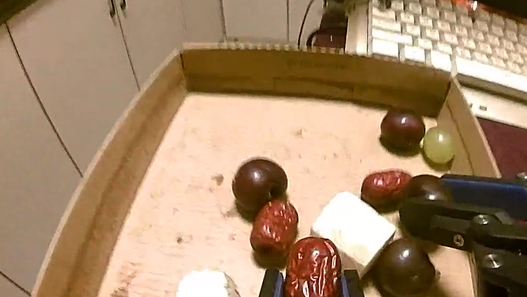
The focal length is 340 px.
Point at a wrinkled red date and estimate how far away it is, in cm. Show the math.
Position in the image: (313, 277)
Edges: (286, 275), (340, 281)
Apparent size = √((340 - 286)² + (281 - 275)²) = 54 px
Physical size ≈ 1.9 cm
Distance = focal length · physical size / apparent size = 340 · 1.9 / 54 = 12.0 cm
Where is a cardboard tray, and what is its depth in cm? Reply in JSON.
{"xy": [97, 205], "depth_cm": 14.5}
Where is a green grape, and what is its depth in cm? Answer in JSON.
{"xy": [438, 144], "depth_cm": 19.7}
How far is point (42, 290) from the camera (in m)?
0.103
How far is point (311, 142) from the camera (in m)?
0.210
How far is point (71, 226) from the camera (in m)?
0.126
